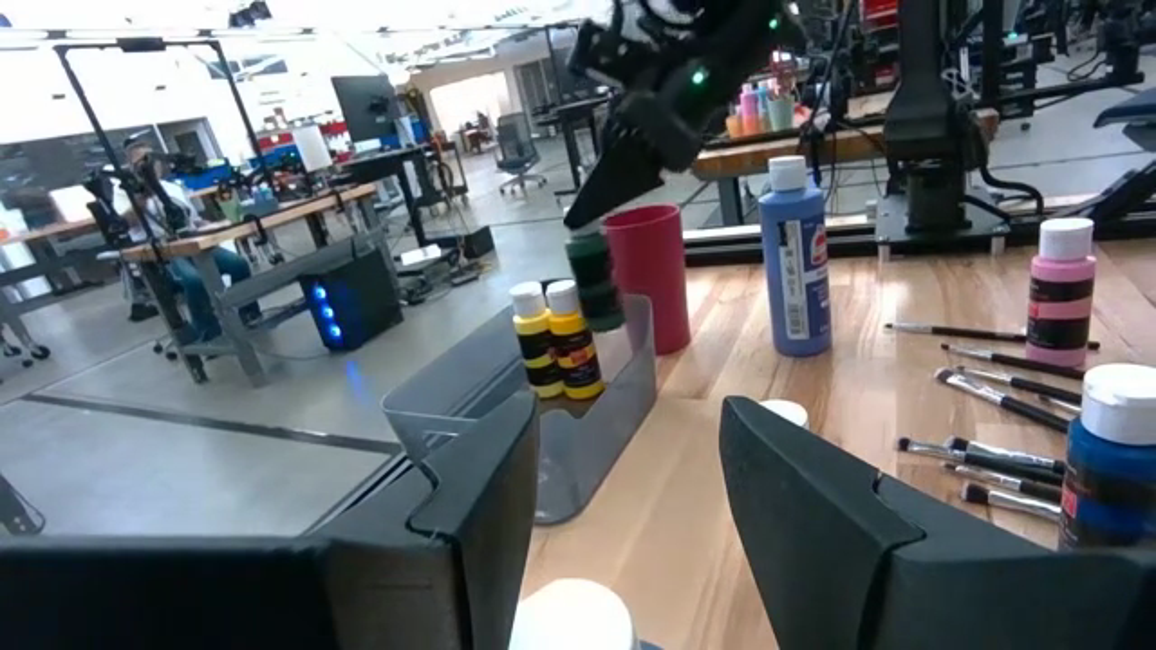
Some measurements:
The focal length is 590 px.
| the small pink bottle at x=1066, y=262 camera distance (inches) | 14.8 |
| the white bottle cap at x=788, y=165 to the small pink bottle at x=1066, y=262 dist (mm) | 193 |
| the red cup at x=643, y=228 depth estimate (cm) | 50.8 |
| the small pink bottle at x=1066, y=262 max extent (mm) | 101 |
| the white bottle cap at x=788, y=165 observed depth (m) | 0.458 |
